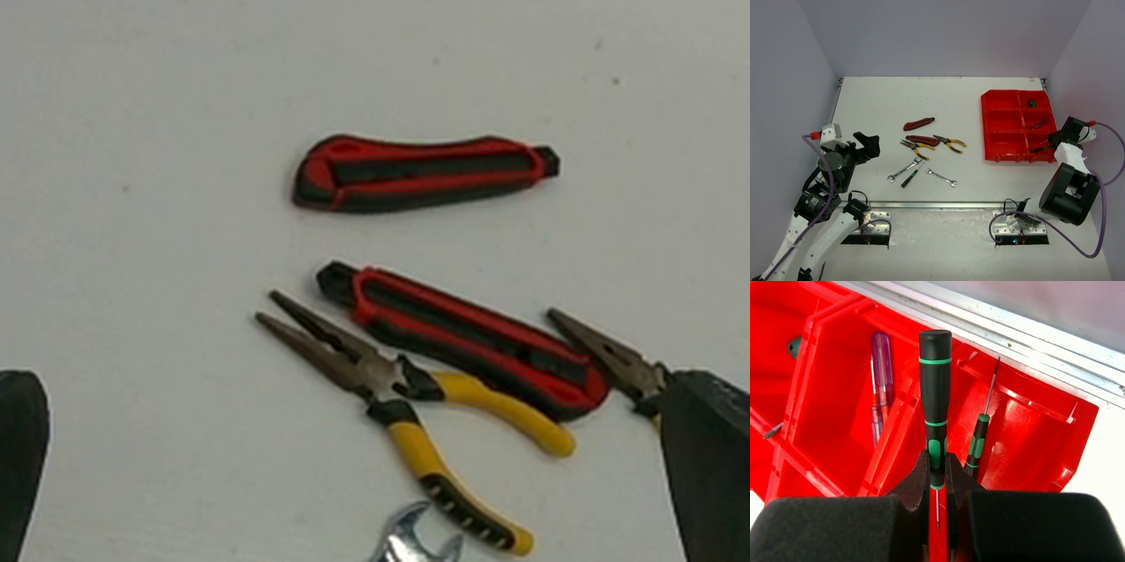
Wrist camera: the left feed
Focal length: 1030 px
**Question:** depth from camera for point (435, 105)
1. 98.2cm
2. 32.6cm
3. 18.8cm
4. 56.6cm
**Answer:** 4

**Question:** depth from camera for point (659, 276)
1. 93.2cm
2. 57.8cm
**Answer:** 2

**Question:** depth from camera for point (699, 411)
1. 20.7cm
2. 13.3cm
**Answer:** 2

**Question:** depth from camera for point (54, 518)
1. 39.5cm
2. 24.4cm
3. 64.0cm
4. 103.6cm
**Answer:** 1

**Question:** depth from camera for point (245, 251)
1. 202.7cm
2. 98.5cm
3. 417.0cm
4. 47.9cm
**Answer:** 4

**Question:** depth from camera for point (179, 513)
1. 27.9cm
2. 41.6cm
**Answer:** 2

